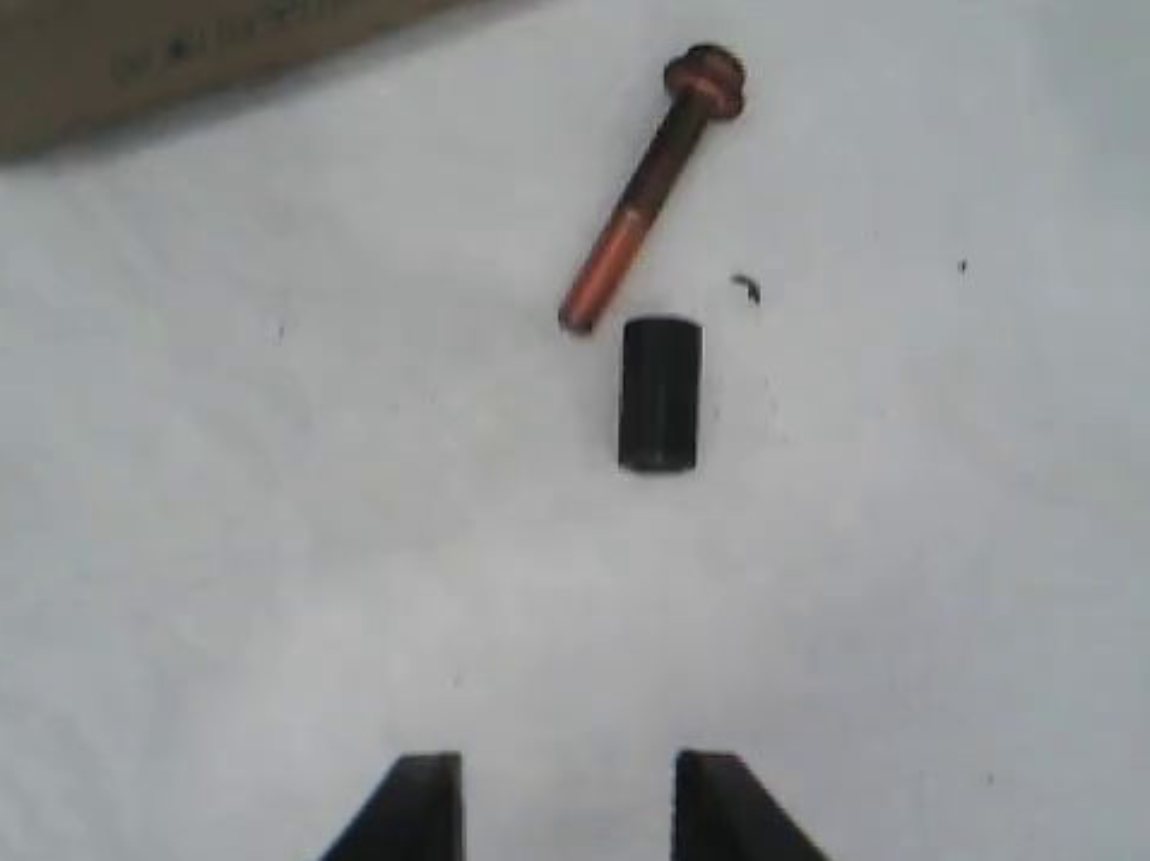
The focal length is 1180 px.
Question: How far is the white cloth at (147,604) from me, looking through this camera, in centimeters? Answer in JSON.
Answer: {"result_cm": 23.7}

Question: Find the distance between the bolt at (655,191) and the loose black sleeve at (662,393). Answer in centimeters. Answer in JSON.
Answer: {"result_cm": 4.5}

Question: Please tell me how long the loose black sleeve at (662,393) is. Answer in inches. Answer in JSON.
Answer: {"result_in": 1.3}

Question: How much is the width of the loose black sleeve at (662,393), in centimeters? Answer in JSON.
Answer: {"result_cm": 1.7}

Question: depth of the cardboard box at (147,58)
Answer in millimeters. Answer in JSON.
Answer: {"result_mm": 222}

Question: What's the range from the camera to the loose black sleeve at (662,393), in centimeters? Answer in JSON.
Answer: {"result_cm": 25.2}

